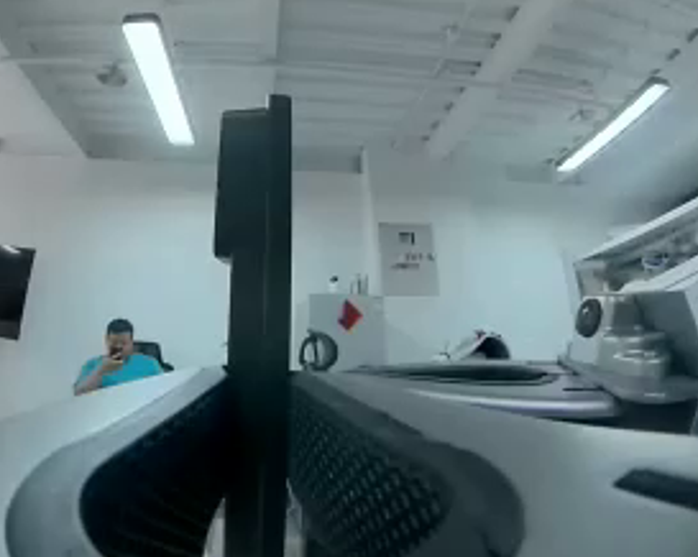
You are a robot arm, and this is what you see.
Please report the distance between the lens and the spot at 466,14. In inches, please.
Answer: The spot at 466,14 sits about 76.0 in away.
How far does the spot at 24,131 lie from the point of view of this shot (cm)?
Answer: Roughly 266.5 cm from the viewpoint.
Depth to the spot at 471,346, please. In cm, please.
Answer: 183.4 cm or so.
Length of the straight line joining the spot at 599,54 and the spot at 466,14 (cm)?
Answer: Estimated: 122.3 cm.
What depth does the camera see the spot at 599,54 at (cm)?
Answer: 234.7 cm from the camera.
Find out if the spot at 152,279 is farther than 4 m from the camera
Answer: No.
